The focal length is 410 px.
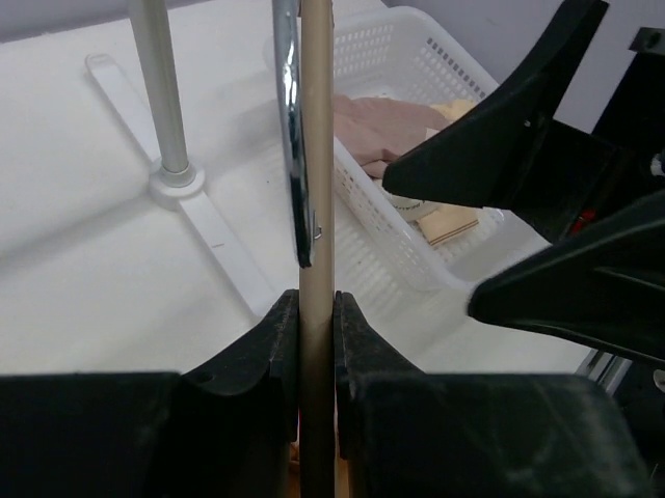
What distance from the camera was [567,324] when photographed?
12.9 cm

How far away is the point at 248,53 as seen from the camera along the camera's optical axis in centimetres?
55.9

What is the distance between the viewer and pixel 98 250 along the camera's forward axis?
385mm

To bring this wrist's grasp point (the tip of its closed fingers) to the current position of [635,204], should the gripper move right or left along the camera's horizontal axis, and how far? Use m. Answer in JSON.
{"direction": "right", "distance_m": 0.092}

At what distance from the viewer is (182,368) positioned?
1.184 feet

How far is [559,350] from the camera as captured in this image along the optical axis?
489 mm

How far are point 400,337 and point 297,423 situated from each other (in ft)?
1.098

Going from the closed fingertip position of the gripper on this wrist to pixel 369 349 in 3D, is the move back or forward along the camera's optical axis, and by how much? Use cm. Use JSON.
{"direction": "back", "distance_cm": 5.8}

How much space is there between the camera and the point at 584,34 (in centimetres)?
17.8

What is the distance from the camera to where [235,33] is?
56.9cm

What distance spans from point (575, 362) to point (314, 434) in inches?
19.01

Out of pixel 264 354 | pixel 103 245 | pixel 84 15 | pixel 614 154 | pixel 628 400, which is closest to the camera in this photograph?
pixel 264 354

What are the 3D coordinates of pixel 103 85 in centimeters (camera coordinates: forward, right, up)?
(44.8, -25.9, 18.9)

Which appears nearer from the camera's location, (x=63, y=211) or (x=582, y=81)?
(x=63, y=211)

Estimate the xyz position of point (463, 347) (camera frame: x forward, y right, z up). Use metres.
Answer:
(0.454, 0.144, -0.103)

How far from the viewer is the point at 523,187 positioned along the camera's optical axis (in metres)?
0.211

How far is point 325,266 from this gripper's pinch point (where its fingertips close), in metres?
0.030

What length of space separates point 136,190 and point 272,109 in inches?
8.01

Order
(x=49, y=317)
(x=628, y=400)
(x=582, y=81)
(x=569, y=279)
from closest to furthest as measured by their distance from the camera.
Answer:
(x=569, y=279)
(x=49, y=317)
(x=628, y=400)
(x=582, y=81)

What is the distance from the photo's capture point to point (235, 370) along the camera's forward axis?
0.256ft

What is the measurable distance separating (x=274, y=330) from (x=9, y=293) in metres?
0.362

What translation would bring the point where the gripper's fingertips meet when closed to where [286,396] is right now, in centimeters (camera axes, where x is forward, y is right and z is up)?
(-5.9, -0.5, -1.5)

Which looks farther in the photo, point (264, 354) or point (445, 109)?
point (445, 109)

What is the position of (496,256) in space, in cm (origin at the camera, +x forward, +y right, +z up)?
(51.9, 20.6, -0.2)

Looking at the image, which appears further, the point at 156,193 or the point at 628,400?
the point at 628,400

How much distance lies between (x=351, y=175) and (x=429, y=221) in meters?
0.145

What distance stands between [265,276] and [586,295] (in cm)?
33.4
